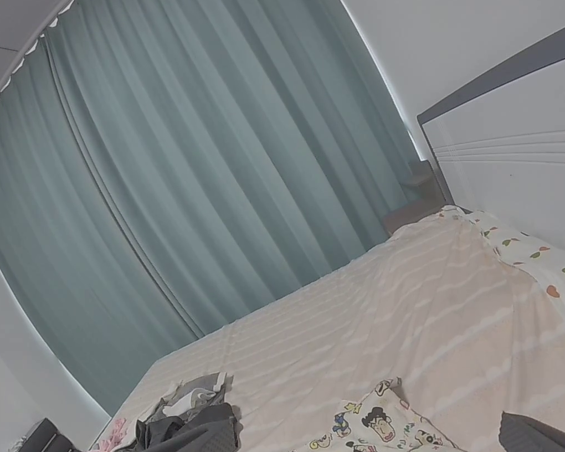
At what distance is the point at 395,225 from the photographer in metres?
1.416

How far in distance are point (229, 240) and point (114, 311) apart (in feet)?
3.490

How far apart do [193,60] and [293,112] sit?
0.653 m

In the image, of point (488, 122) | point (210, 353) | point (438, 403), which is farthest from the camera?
point (210, 353)

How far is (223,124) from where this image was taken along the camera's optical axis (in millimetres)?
1589

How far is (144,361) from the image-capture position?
1975 millimetres

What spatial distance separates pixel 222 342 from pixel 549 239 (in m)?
1.344

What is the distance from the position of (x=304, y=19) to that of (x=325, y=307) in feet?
4.910

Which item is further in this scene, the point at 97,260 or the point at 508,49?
the point at 97,260

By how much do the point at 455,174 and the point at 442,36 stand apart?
53.9cm

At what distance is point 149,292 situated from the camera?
1.853m

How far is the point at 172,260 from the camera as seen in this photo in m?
1.785

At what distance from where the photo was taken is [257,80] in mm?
1519

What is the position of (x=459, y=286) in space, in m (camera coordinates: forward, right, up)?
(0.468, 0.336, -0.108)

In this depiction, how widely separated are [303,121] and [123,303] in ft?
5.439

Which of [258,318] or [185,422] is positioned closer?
[185,422]

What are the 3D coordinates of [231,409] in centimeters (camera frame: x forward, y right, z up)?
(67.3, -15.8, -47.0)

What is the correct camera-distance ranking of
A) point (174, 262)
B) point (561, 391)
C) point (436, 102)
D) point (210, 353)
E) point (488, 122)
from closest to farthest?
point (561, 391) < point (488, 122) < point (436, 102) < point (210, 353) < point (174, 262)

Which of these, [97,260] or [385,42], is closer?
[385,42]

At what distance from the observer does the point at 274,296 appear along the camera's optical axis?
1718mm

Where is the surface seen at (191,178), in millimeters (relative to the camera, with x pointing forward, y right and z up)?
(1666, -516, 272)

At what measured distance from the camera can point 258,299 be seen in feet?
5.718

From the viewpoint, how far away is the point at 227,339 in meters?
1.313
